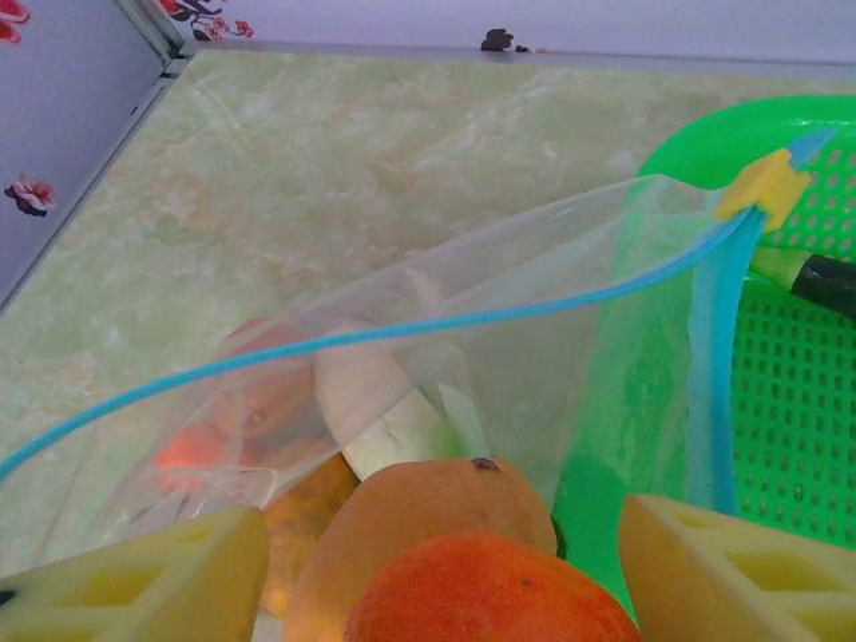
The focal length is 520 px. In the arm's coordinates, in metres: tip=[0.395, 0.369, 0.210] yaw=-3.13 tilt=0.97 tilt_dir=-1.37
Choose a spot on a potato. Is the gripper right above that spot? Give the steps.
Potato: pixel (415, 502)
Spot straight below the gripper: (449, 530)
Error right in the picture ≈ -0.017 m
Error up in the picture ≈ 0.012 m
Picture right, in the arm's axes = (cos(yaw), sin(yaw)) = (cos(-3.13), sin(-3.13)) = (-1.000, -0.012)
Picture up, in the arm's axes = (-sin(yaw), cos(yaw)) = (0.012, -1.000)
Move = error right × picture right + error up × picture up = -0.017 × (-1.000, -0.012) + 0.012 × (0.012, -1.000) = (0.017, -0.012) m
New position = tip + move = (0.395, 0.369) + (0.017, -0.012) = (0.412, 0.357) m
Distance to move = √(0.017² + (-0.012)²) = 0.021 m
Lined up (within 0.02 m)? 0.021 ≥ 0.02, so no
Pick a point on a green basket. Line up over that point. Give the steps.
Green basket: pixel (795, 348)
Spot straight below the gripper: (449, 530)
Error right in the picture ≈ 0.141 m
Error up in the picture ≈ 0.103 m
Picture right, in the arm's axes = (cos(yaw), sin(yaw)) = (cos(-3.13), sin(-3.13)) = (-1.000, -0.012)
Picture up, in the arm's axes = (-sin(yaw), cos(yaw)) = (0.012, -1.000)
Move = error right × picture right + error up × picture up = 0.141 × (-1.000, -0.012) + 0.103 × (0.012, -1.000) = (-0.140, -0.105) m
New position = tip + move = (0.395, 0.369) + (-0.140, -0.105) = (0.255, 0.264) m
Distance to move = √((-0.140)² + (-0.105)²) = 0.175 m
Lined up already (within 0.02 m)? 0.175 ≥ 0.02, so no
